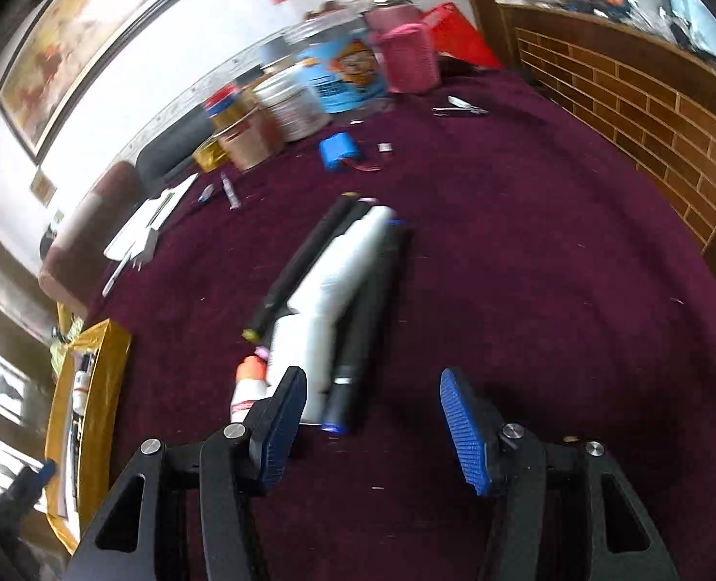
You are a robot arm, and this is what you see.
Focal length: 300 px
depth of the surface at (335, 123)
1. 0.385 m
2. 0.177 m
1. 0.385 m
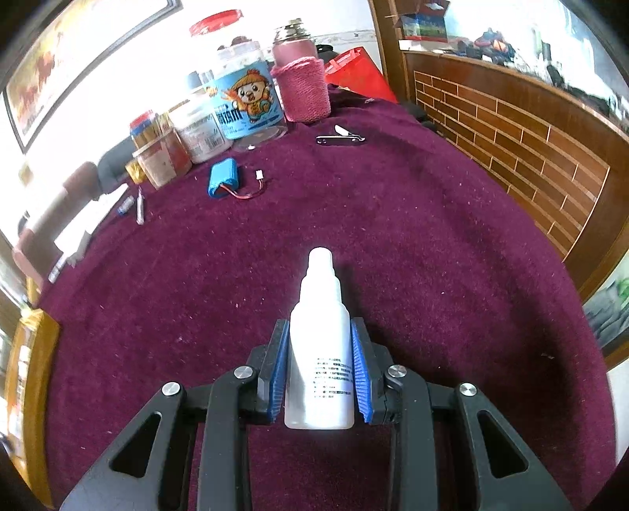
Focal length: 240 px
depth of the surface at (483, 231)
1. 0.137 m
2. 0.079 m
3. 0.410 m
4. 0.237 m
1. 0.137 m
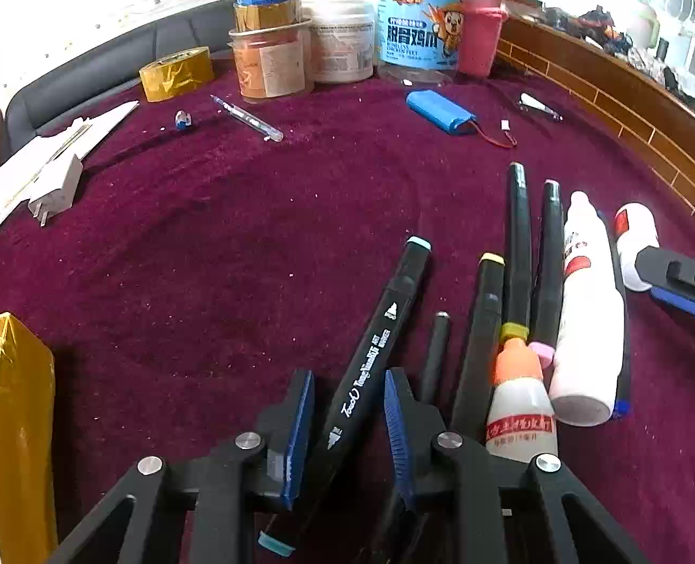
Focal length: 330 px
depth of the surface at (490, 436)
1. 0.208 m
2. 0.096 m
2. 0.096 m
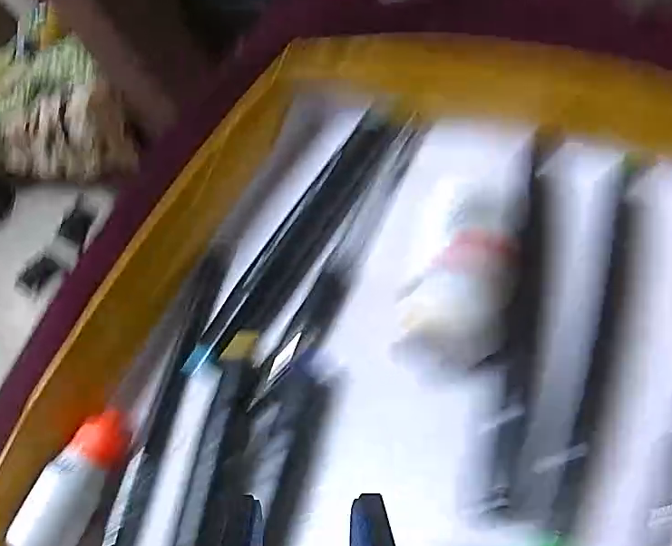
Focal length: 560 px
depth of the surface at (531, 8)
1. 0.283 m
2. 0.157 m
1. 0.283 m
